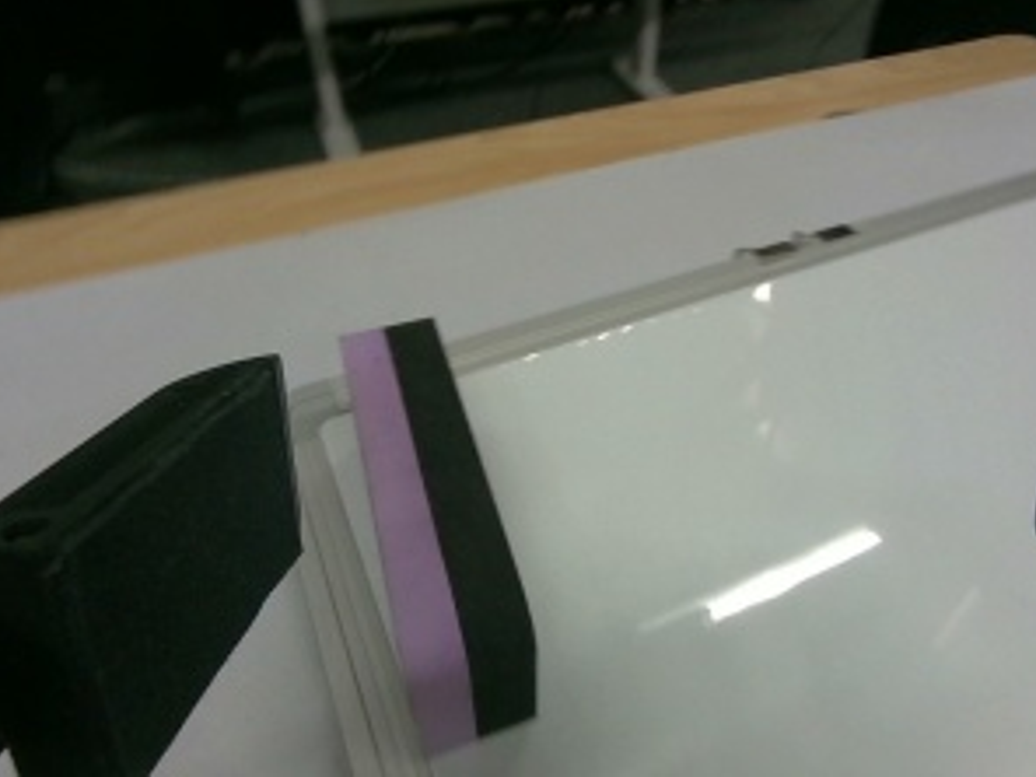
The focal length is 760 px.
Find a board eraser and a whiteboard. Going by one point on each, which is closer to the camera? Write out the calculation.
Board eraser: pixel (453, 586), depth ≈ 15.9 cm
Whiteboard: pixel (768, 446), depth ≈ 25.5 cm
Comparison: 15.9 < 25.5
Closer: board eraser
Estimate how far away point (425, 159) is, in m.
0.43
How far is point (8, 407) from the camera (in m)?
0.27
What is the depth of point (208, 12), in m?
1.38
